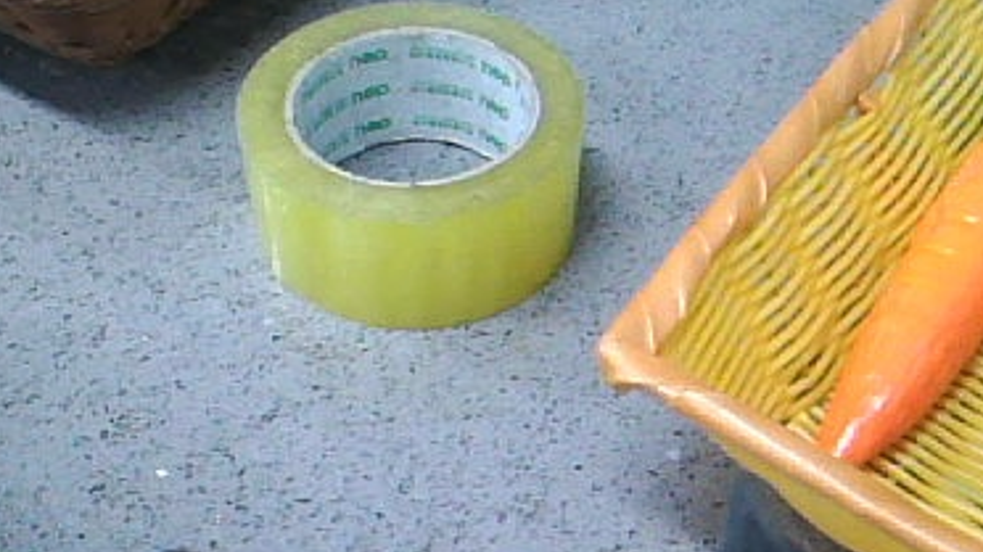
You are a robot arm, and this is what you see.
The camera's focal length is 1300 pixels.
Width of the tape please. In cm, please. Just the number.
10.1
From the camera, how far is the tape, in cm? Just the number.
38.8
